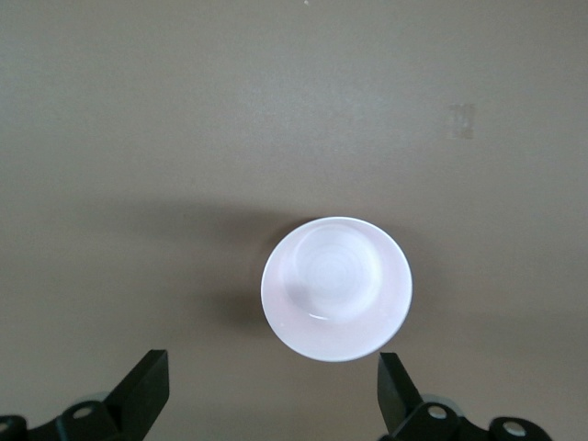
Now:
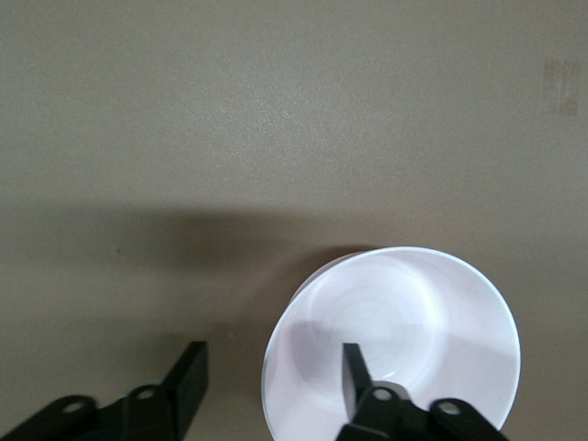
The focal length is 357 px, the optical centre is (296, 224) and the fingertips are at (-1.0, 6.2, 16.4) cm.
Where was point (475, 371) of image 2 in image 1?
[393, 298]
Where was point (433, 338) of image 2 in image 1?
[372, 278]
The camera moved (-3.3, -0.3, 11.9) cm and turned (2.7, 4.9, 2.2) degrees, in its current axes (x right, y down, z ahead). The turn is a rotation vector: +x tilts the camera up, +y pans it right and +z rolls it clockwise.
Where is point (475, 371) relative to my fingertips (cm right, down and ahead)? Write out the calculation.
Match in image 1: (393, 298)
Lens distortion: small
With the camera's turn undone = (393, 298) rotated by (-2.7, -4.9, -2.2) degrees = (365, 311)
Parallax in x = 365 - 475 = -110 px
Pixels from centre = 365 - 296 = 69 px
Depth = (focal length * move right - pixels from centre * move ahead) / parallax = (357 * (-3.3) - 69 * 11.9) / (-110) = (-1178.1 - 821.1) / (-110) = -1999.2 / (-110) = 18.2 cm
Right of the camera = (x - centre x) * depth / focal length = (475 - 296) * 18.2 / 357 = 9.1 cm
Down from the camera = (y - centre y) * depth / focal length = (371 - 224) * 18.2 / 357 = 7.5 cm
From the fingertips = (right, down, depth) - fingertips = (9.1, 7.5, 18.2) - (-1.0, 6.2, 16.4) = (10.1, 1.3, 1.8) cm
Between the fingers? no
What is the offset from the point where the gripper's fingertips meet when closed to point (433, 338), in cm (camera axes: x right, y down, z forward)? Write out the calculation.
Match in image 1: (372, 278)
Lens distortion: small
With the camera's turn undone = (372, 278) rotated by (-2.7, -4.9, -2.2) degrees = (343, 292)
Parallax in x = 343 - 433 = -90 px
Pixels from centre = 343 - 296 = 47 px
Depth = (focal length * move right - pixels from centre * move ahead) / parallax = (357 * (-3.3) - 47 * 11.9) / (-90) = (-1178.1 - 559.3) / (-90) = -1737.4 / (-90) = 19.3 cm
Right of the camera = (x - centre x) * depth / focal length = (433 - 296) * 19.3 / 357 = 7.4 cm
Down from the camera = (y - centre y) * depth / focal length = (338 - 224) * 19.3 / 357 = 6.2 cm
From the fingertips = (right, down, depth) - fingertips = (7.4, 6.2, 19.3) - (-1.0, 6.2, 16.4) = (8.4, 0.0, 2.9) cm
Between the fingers? no
